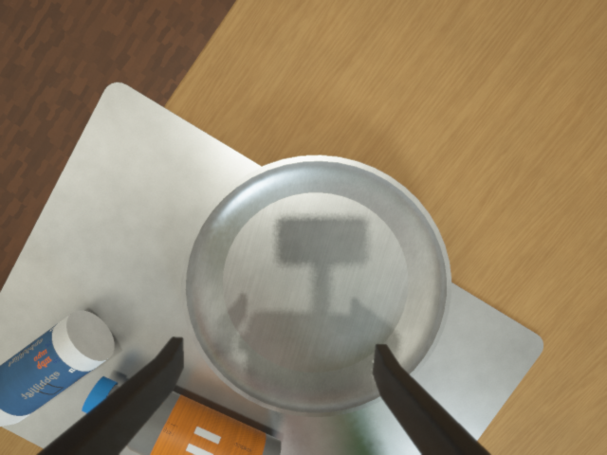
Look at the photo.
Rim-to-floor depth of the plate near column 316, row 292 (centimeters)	2.0
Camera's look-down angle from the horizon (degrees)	82
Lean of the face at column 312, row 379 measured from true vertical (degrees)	70
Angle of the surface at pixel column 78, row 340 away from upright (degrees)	1
